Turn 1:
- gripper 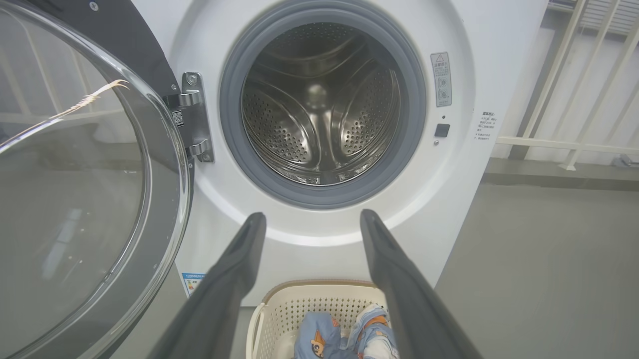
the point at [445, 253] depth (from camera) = 0.534 metres.
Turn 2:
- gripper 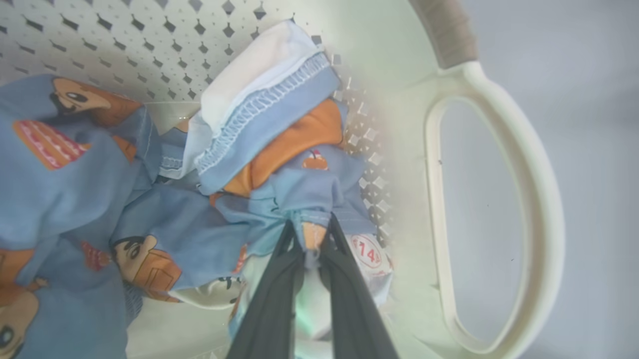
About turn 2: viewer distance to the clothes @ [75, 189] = 0.095 metres.
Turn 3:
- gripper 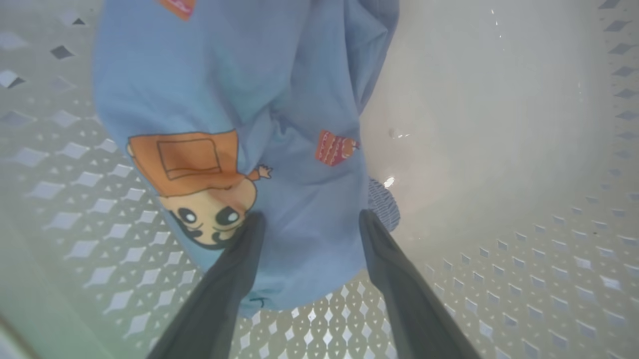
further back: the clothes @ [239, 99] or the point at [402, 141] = The point at [402, 141].
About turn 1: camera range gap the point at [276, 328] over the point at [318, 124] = 0.081 metres.
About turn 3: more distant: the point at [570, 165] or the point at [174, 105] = The point at [570, 165].
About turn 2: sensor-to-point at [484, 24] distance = 0.282 metres.
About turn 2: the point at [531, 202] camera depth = 0.074 metres.
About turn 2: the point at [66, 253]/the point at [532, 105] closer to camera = The point at [66, 253].
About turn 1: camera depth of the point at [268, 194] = 0.464 metres.
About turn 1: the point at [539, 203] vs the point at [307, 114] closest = The point at [307, 114].
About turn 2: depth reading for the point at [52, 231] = 0.092 metres.
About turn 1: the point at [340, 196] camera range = 0.471 metres.
